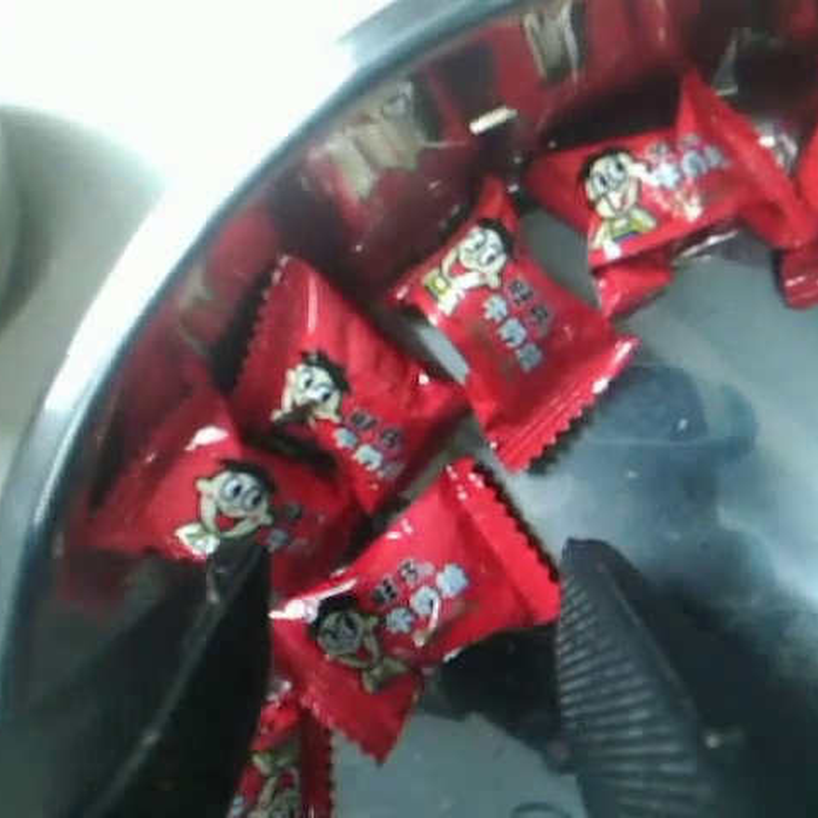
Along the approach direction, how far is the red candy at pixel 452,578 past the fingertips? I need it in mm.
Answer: 10 mm
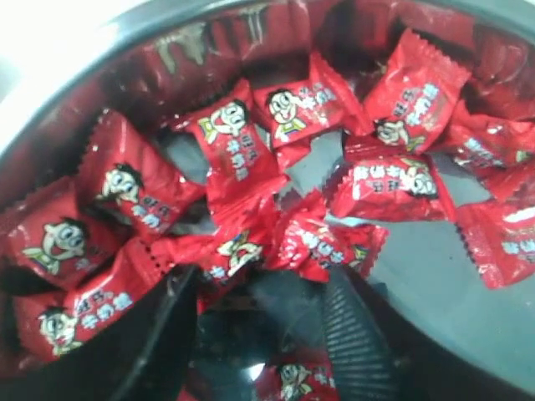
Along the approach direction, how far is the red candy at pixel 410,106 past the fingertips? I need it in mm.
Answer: 30 mm
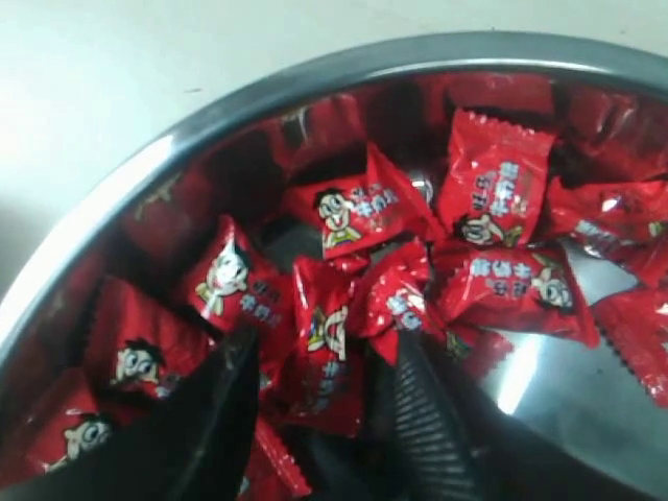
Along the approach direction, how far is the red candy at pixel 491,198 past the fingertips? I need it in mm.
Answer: 18 mm
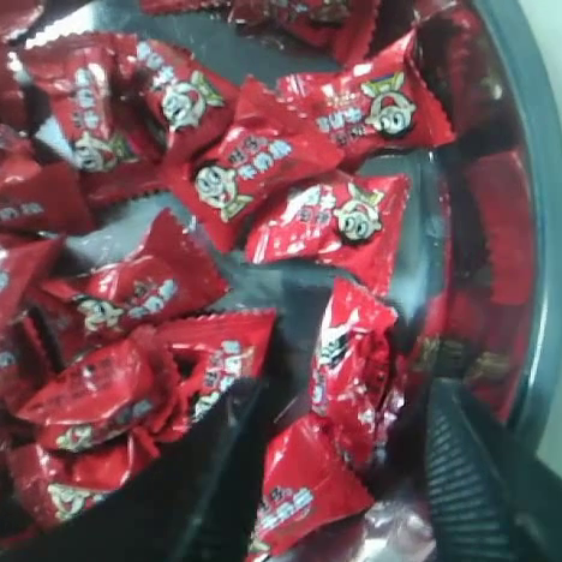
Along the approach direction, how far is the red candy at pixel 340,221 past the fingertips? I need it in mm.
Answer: 53 mm
